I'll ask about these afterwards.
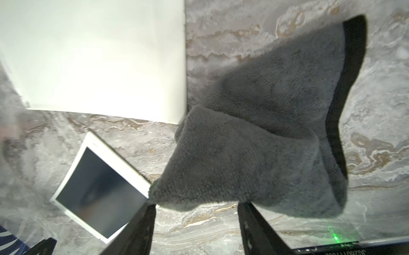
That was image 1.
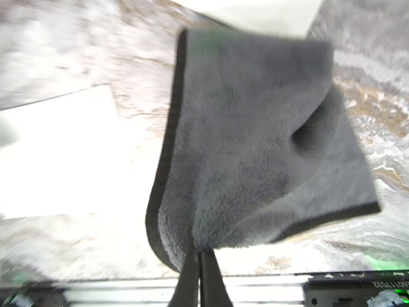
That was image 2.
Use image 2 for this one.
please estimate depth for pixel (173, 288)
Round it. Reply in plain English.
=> The camera is 27 cm from pixel (173, 288).
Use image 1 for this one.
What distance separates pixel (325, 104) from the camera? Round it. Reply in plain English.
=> The depth is 13 cm.
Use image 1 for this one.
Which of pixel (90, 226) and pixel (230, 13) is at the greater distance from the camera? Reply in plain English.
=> Pixel (90, 226) is the farther one.
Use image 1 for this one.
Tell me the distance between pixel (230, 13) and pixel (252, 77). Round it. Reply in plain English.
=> I get 5 cm.
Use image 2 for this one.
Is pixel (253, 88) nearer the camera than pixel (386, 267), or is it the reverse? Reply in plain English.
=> Pixel (253, 88), I think.
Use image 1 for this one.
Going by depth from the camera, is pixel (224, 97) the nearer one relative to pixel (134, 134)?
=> Yes
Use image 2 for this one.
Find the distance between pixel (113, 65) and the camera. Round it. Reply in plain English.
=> I'd estimate 20 cm.
